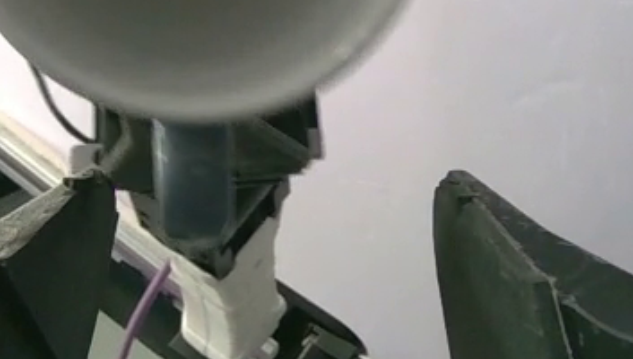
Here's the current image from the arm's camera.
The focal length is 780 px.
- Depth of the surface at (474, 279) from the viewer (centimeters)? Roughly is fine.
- 12 centimeters
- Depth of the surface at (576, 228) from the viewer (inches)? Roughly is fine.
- 29 inches
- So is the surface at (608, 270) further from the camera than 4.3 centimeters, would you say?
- Yes
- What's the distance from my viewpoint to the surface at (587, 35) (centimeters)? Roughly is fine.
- 69 centimeters
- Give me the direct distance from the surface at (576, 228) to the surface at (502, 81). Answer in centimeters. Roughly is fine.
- 16 centimeters
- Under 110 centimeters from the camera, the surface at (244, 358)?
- Yes
